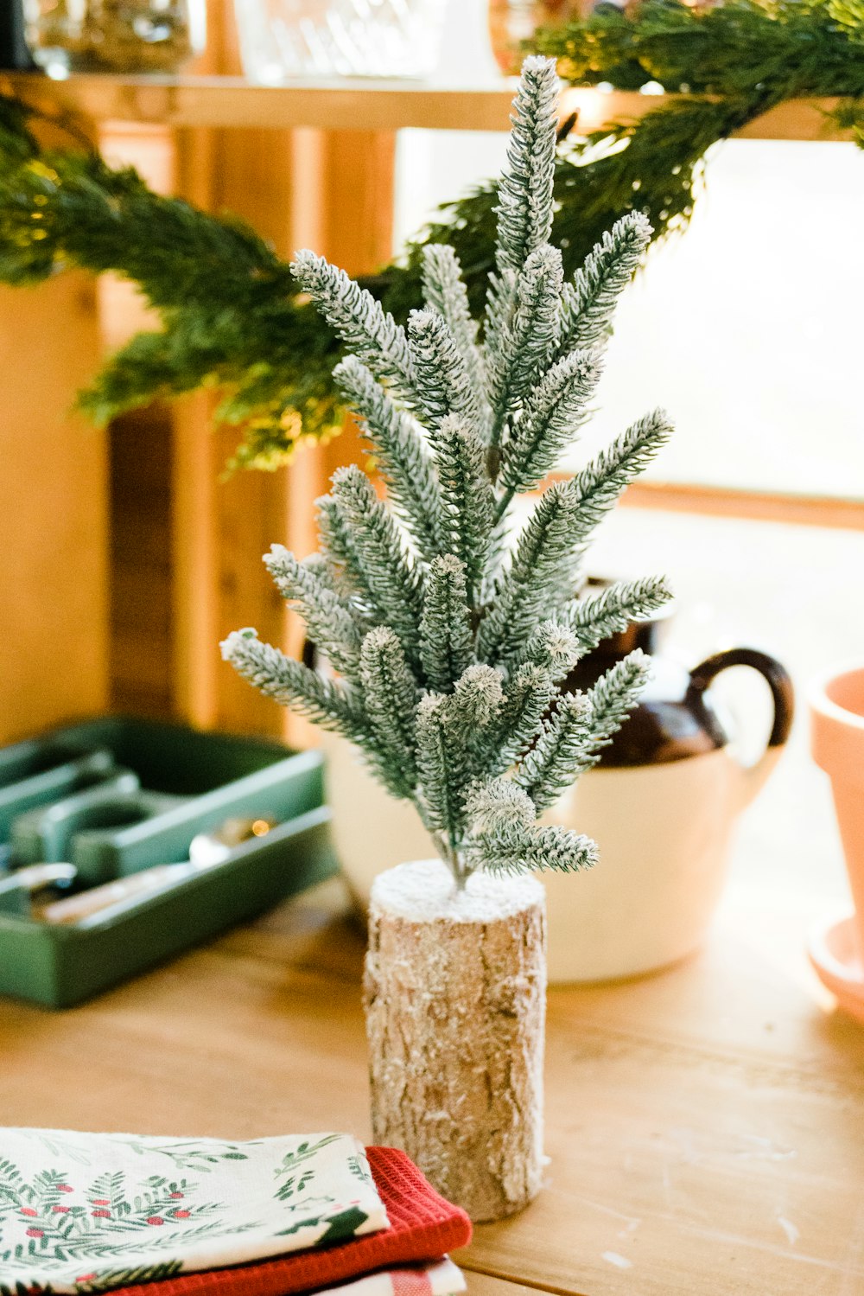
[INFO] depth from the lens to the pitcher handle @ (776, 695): 98.6 centimetres
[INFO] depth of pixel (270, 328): 93.4 centimetres
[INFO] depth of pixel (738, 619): 117.6 centimetres
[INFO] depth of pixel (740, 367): 113.9 centimetres
